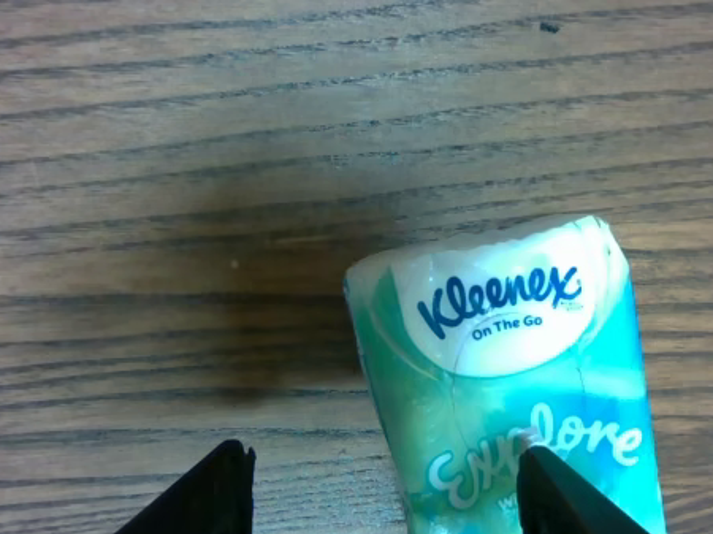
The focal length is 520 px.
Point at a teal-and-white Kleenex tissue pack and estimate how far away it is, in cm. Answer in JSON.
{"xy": [493, 314], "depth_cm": 8.8}
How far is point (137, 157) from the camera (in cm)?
10.6
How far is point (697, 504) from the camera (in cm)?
13.7
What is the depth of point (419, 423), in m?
0.089
